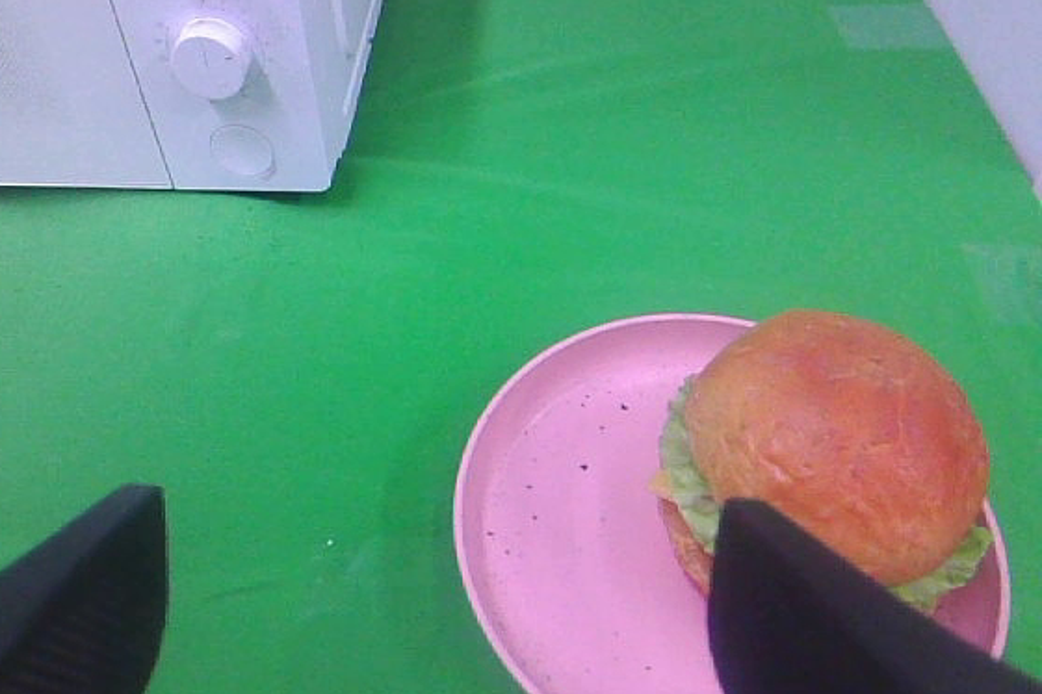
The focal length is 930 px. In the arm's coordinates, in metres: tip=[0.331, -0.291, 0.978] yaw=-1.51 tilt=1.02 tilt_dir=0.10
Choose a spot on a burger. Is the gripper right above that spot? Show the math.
Burger: at (829, 442)
Spot straight below the gripper: below the image
Gap right in the image ≈ 0.122 m
Gap up in the image ≈ 0.106 m
Image right, in the arm's axes = (cos(yaw), sin(yaw)) = (cos(-1.51), sin(-1.51)) = (0.061, -0.998)
Image up, in the arm's axes = (-sin(yaw), cos(yaw)) = (0.998, 0.061)
Move = gap right * image right + gap up * image up = 0.122 * (0.061, -0.998) + 0.106 * (0.998, 0.061) = (0.113, -0.115) m
New position = tip + move = (0.331, -0.291) + (0.113, -0.115) = (0.444, -0.406) m
Length of the move = sqrt(0.113^2 + (-0.115)^2) = 0.161 m
Lined up (within 0.02 m)? 0.161 >= 0.02, so no
